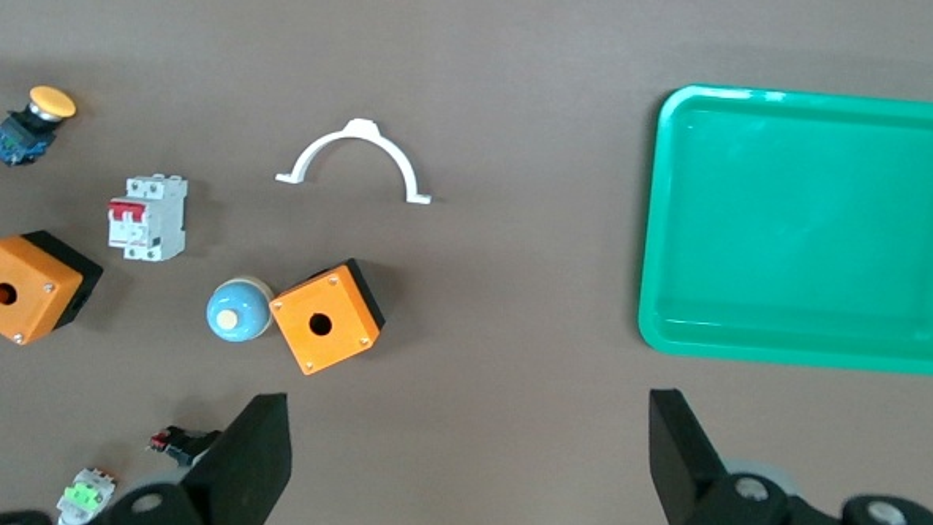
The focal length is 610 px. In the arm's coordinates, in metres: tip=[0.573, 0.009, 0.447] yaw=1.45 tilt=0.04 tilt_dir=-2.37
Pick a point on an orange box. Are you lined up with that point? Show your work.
Orange box: at (328, 318)
Where the gripper would land: (510, 199)
Error right in the image ~ -0.171 m
Error up in the image ~ -0.105 m
Image right, in the arm's axes = (cos(yaw), sin(yaw)) = (cos(1.45), sin(1.45)) = (0.121, 0.993)
Image up, in the arm's axes = (-sin(yaw), cos(yaw)) = (-0.993, 0.121)
Move = error right * image right + error up * image up = -0.171 * (0.121, 0.993) + (-0.105) * (-0.993, 0.121) = (0.084, -0.183) m
Goal = tip + move = (0.573, 0.009) + (0.084, -0.183) = (0.657, -0.174) m
Distance to move = sqrt(0.084**2 + (-0.183)**2) = 0.201 m
Lined up (within 0.02 m)? 0.201 >= 0.02, so no
